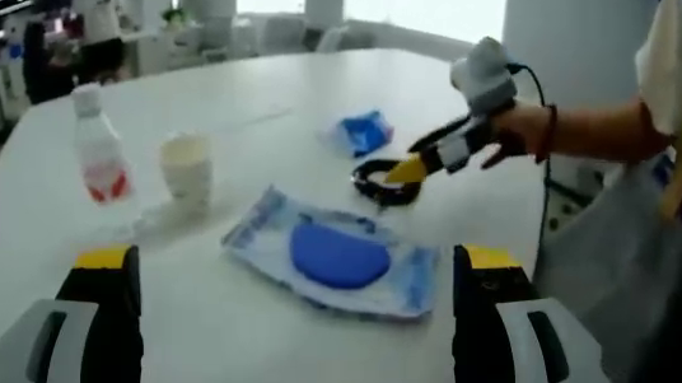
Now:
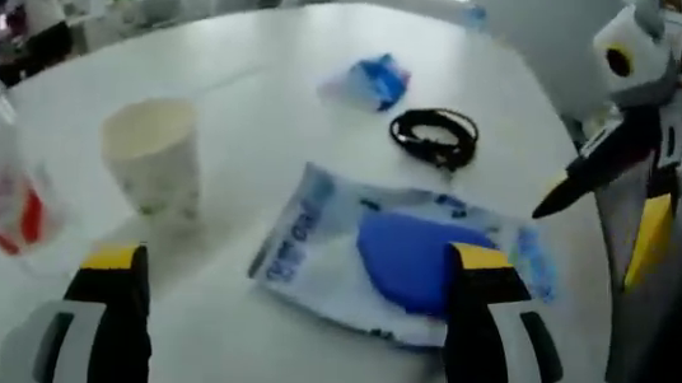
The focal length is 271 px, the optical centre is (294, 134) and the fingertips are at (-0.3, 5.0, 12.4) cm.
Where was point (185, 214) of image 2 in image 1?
[199, 202]
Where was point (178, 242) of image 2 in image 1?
[189, 218]
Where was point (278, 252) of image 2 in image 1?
[241, 233]
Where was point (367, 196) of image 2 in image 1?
[304, 212]
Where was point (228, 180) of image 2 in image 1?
[229, 189]
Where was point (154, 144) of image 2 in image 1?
[186, 160]
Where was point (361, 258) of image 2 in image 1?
[290, 247]
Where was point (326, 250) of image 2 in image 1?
[269, 238]
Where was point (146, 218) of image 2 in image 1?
[177, 200]
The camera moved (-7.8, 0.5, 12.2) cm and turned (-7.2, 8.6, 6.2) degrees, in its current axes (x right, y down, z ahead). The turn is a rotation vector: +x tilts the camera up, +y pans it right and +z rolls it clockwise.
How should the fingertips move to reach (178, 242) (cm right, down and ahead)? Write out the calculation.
Same point in image 1: (189, 218)
Lens distortion: large, but it mostly cancels out here
Without the rotation = (189, 218) rotated by (7.2, -8.6, -6.2) degrees = (152, 200)
Shift in y = 200 − 242 = -42 px
Pixels from centre = 200 − 134 = 66 px
Depth = (focal length × move down − pixels from centre × move ahead) ÷ shift = (271 × 0.5 − 66 × 12.2) ÷ (-42) = (135.5 − 805.2) ÷ (-42) = -669.7 ÷ (-42) = 15.9 cm
Right of the camera ≈ -7.7 cm
Down from the camera ≈ 7.2 cm
Offset = (right, down, depth) − fingertips = (-7.7, 7.2, 15.9) − (-0.3, 5.0, 12.4) = (-7.4, 2.2, 3.5) cm
Between the fingers? no
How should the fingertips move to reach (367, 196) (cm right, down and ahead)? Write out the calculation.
Same point in image 1: (304, 212)
Lens distortion: small
Without the rotation = (304, 212) rotated by (7.2, -8.6, -6.2) degrees = (270, 177)
Shift in x = 270 − 367 = -97 px
Pixels from centre = 270 − 294 = -24 px
Depth = (focal length × move right − pixels from centre × move ahead) ÷ shift = (271 × (-7.8) − (-24) × 12.2) ÷ (-97) = (-2113.8 − (-292.8)) ÷ (-97) = -1821 ÷ (-97) = 18.8 cm
Right of the camera ≈ 5.3 cm
Down from the camera ≈ 4.5 cm
Offset = (right, down, depth) − fingertips = (5.3, 4.5, 18.8) − (-0.3, 5.0, 12.4) = (5.6, -0.5, 6.4) cm
Between the fingers? no
